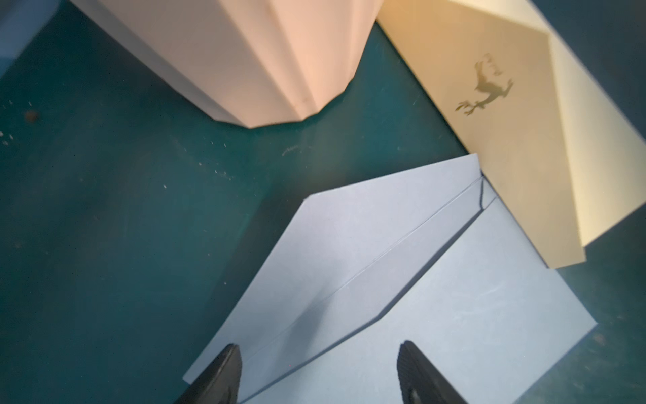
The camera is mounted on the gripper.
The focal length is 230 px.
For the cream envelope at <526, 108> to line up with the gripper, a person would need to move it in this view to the left.
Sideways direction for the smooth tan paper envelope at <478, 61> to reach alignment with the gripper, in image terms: left.
